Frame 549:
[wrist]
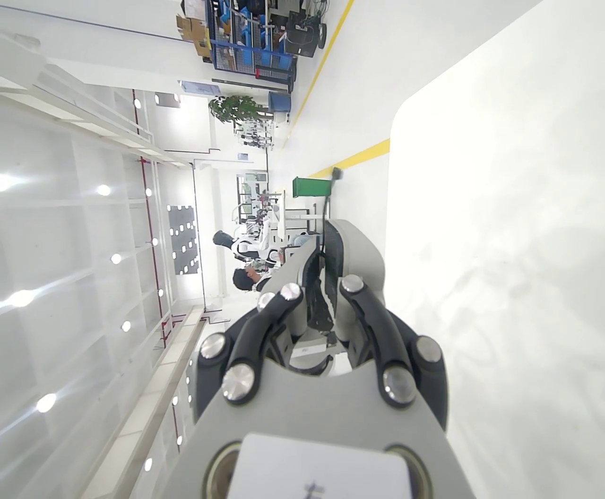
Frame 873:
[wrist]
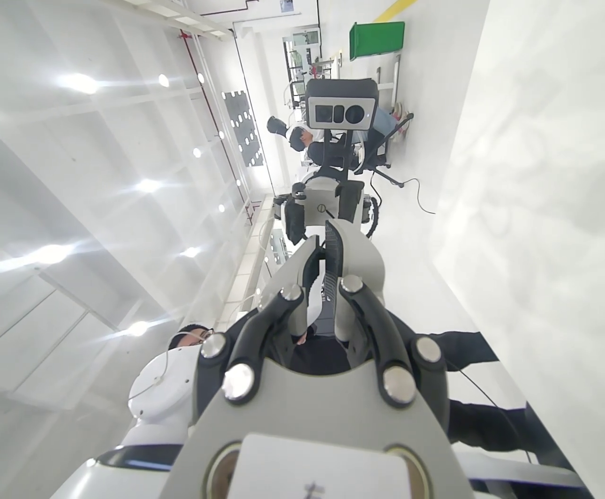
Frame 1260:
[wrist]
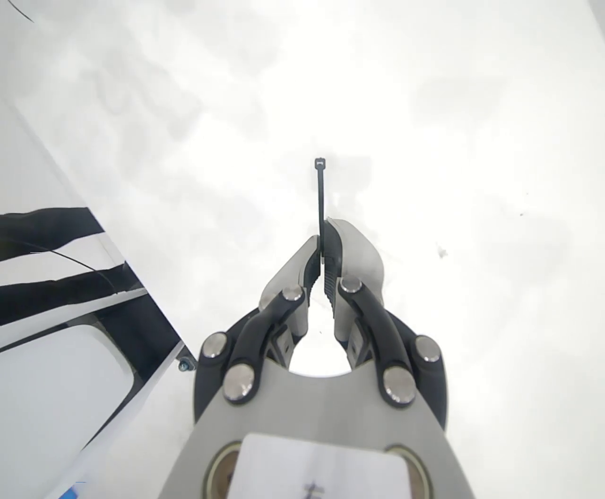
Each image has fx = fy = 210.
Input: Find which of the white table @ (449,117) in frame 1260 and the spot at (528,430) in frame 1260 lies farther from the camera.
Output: the spot at (528,430) in frame 1260
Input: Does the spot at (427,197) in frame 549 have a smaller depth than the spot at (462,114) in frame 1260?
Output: no
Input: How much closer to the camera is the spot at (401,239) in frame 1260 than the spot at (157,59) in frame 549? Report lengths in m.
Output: 3.5 m
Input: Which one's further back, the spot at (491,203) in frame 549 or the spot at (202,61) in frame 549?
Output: the spot at (202,61) in frame 549
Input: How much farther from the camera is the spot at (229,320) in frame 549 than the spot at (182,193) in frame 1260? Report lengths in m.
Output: 6.2 m
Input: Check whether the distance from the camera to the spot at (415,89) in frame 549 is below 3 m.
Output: yes
